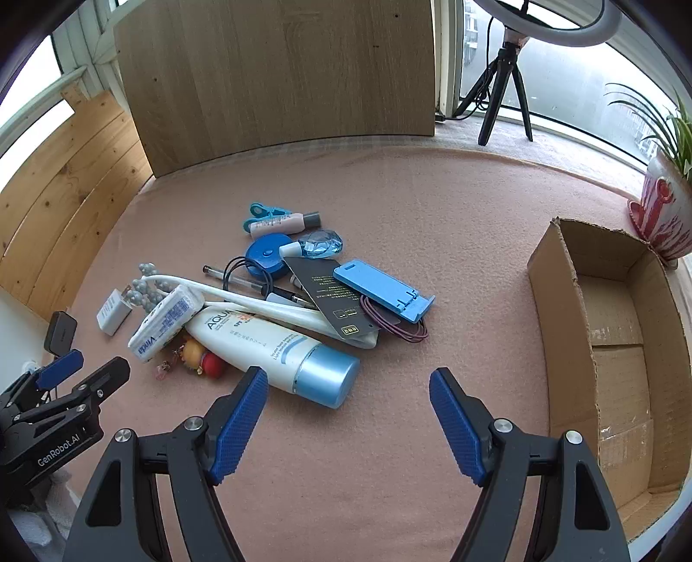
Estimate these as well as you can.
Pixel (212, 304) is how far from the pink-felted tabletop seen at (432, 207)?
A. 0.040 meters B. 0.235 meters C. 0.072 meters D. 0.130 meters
B. 0.235 meters
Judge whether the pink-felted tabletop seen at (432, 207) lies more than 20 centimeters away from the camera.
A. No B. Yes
B. Yes
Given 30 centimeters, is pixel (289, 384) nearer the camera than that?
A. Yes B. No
A. Yes
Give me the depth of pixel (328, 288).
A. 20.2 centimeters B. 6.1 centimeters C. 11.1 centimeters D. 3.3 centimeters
A. 20.2 centimeters
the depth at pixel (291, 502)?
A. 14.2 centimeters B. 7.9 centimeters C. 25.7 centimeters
A. 14.2 centimeters
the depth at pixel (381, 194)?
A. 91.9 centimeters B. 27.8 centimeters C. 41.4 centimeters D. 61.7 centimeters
B. 27.8 centimeters
